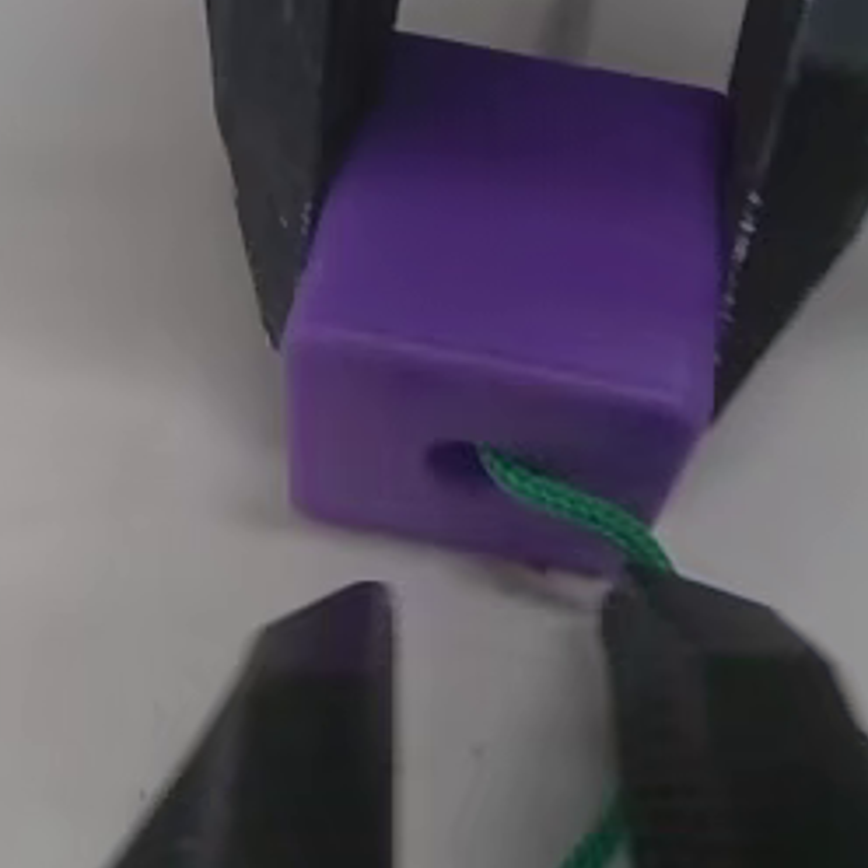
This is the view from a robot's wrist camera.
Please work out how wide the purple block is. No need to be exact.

3 cm

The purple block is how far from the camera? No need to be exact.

10 cm

